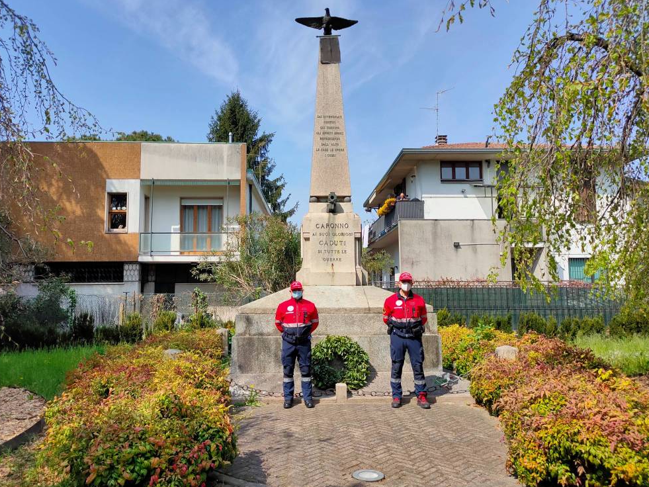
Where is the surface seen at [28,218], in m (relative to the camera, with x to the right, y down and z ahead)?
(-3.03, -0.26, 5.28)

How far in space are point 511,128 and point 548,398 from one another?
323 cm

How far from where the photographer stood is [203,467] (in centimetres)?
402

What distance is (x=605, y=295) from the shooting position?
6840 millimetres

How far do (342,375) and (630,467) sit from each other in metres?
4.94

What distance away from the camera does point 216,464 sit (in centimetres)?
413

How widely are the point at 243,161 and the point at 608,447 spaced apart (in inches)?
842

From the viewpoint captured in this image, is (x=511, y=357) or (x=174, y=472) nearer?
(x=174, y=472)

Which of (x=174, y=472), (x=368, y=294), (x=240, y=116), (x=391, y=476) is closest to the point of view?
(x=174, y=472)

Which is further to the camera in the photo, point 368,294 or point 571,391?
point 368,294

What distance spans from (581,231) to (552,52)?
225 cm

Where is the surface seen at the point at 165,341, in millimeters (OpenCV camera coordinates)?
(-3461, 2140, 11299)

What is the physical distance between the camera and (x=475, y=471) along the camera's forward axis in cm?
496

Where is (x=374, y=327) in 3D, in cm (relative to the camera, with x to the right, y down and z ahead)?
(89, 149, 920)

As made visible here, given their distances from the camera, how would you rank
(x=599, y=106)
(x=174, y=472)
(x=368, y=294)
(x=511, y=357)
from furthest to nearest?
(x=368, y=294) > (x=511, y=357) > (x=599, y=106) > (x=174, y=472)

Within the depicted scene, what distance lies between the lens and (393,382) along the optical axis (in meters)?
7.61

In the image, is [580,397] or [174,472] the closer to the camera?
[174,472]

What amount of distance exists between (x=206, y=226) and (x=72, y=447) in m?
21.7

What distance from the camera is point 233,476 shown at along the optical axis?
4773 millimetres

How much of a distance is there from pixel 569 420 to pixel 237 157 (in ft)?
69.5

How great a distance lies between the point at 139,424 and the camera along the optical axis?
4243 mm

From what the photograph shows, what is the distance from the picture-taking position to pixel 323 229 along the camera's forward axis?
10.5m

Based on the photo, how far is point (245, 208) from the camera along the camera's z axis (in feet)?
77.4
